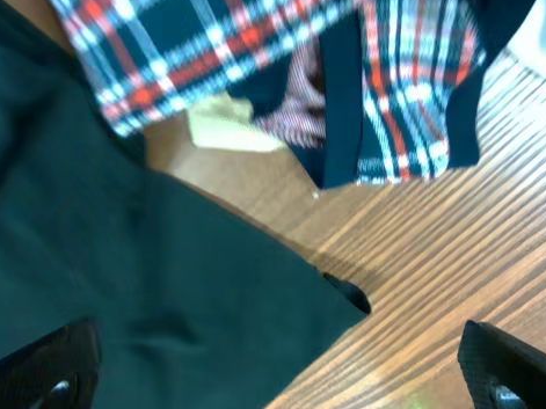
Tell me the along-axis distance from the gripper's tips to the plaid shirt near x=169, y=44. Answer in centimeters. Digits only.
7.9
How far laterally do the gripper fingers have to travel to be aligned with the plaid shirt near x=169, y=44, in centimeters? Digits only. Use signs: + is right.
-4.5
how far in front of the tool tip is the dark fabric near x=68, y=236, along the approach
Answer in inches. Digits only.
4.3
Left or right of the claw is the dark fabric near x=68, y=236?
left
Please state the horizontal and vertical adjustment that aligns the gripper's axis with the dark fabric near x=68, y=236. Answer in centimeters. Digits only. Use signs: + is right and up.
[-12.4, -3.6]
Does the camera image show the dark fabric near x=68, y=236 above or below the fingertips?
above
